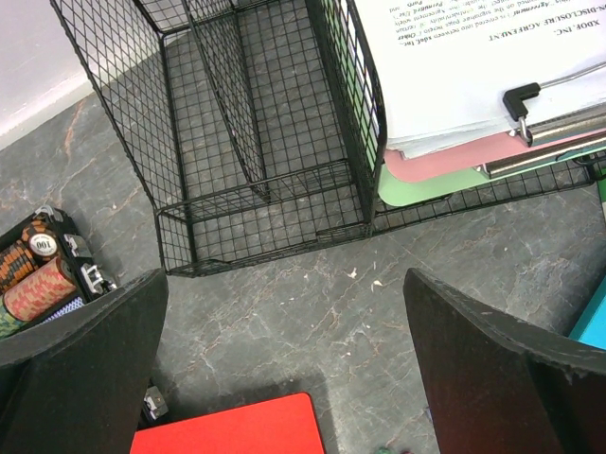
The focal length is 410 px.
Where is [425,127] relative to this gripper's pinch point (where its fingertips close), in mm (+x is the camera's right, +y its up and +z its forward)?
(63, 66, 43)

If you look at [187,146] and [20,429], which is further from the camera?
[187,146]

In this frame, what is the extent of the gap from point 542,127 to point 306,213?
0.26m

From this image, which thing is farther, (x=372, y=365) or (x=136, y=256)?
(x=136, y=256)

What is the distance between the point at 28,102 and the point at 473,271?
545 mm

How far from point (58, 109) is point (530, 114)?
20.43 inches

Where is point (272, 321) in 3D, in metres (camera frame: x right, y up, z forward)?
(-0.031, -0.094, 0.406)

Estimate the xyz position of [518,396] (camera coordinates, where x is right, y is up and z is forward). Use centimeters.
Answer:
(4.0, -3.2, 7.7)

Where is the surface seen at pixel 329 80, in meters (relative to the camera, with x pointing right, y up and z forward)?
(0.029, 0.157, 0.440)

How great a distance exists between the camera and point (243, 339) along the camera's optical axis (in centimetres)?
40.7

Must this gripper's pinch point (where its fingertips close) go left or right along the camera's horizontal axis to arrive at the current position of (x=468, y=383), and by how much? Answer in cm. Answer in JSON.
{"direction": "right", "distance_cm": 4.6}

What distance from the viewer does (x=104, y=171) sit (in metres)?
0.47

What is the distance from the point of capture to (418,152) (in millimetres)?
195

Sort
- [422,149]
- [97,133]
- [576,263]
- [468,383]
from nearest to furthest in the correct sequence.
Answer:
[468,383] < [422,149] < [576,263] < [97,133]

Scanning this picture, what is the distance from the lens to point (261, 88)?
1.504ft

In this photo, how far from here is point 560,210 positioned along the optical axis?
1.269 ft

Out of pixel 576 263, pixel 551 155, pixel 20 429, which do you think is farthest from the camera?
pixel 576 263

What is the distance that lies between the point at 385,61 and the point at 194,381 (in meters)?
0.35

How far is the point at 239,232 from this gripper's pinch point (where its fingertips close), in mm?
287

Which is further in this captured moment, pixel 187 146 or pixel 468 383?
pixel 187 146

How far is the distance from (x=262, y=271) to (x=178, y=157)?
6.41 inches

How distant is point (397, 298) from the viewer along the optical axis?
393 mm

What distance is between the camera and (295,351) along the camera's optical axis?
1.303ft

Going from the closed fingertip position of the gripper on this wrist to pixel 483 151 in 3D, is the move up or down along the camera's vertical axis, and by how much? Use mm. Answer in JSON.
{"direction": "up", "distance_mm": 55}

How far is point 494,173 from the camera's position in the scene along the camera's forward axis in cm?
23.8

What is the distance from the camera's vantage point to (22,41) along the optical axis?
1.404 ft

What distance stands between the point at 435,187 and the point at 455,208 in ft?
0.56
